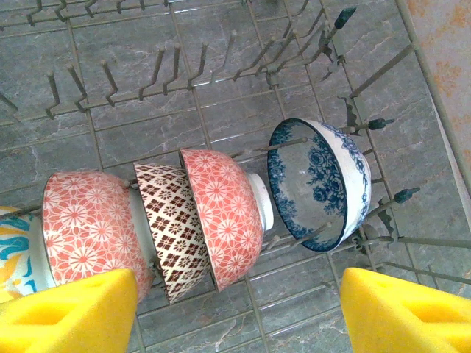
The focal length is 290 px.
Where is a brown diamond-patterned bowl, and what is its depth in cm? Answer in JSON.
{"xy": [173, 227], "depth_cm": 19.1}
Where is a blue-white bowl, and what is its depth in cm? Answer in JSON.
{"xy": [324, 184], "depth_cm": 28.8}
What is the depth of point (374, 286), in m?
0.076
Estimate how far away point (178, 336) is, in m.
0.290
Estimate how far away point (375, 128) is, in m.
0.249
